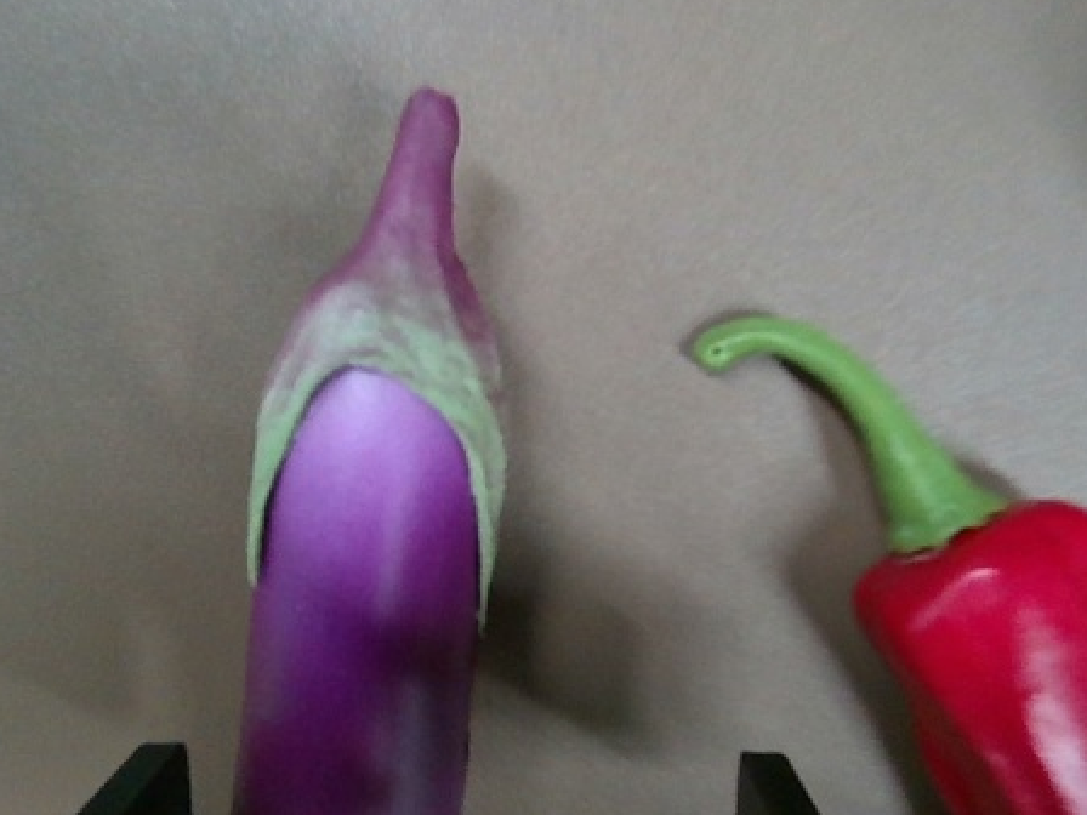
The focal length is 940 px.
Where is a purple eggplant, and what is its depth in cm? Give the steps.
Position in the image: (379, 459)
Endpoints: (250, 553), (489, 577)
Apparent size = sqrt((489 - 250)**2 + (577 - 553)**2) = 240 px
Physical size ~ 3.3 cm
Depth = focal length * physical size / apparent size = 940 * 3.3 / 240 = 12.9 cm
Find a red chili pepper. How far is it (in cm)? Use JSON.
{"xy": [1085, 770], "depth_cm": 13.2}
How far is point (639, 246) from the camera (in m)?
0.153
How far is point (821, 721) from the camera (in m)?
0.165
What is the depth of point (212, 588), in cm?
16.4
